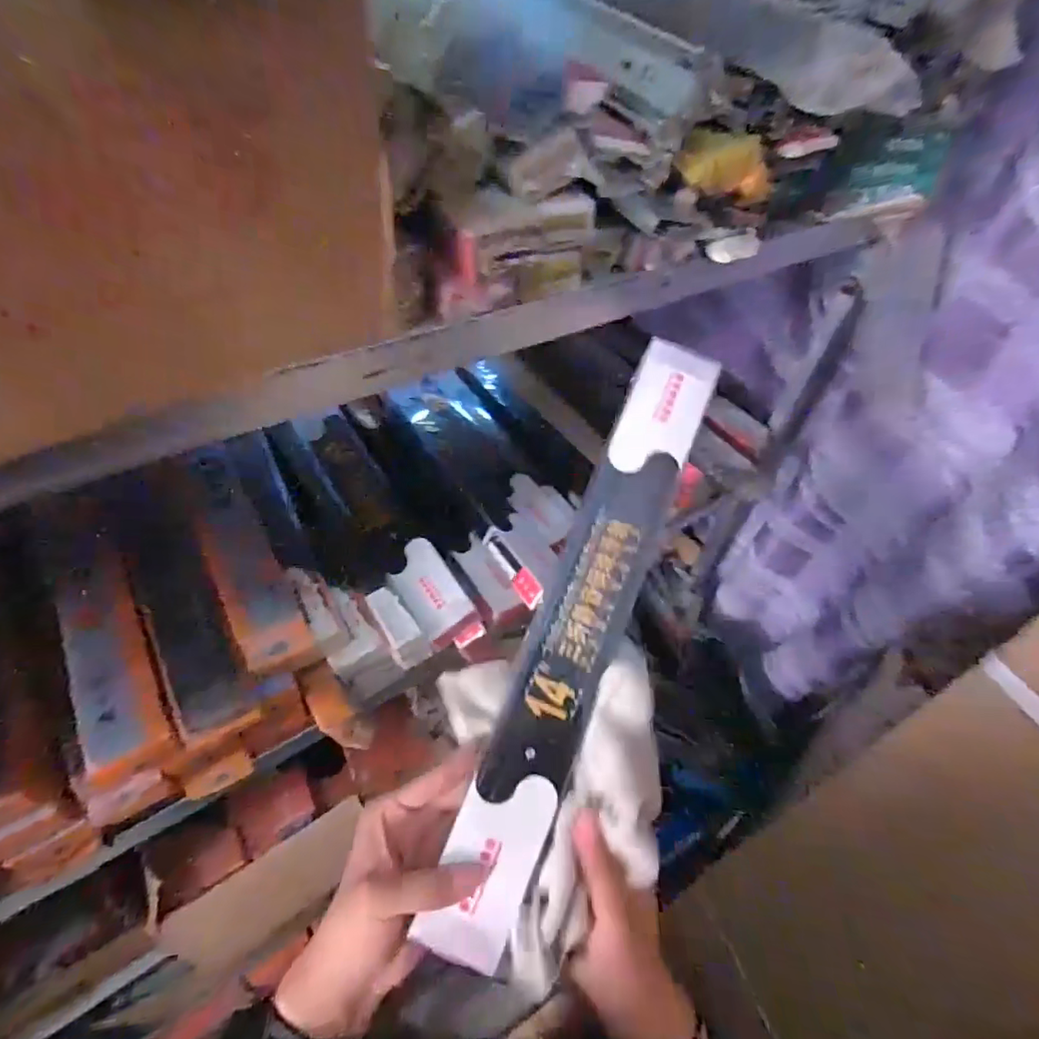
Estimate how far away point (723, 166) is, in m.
0.314
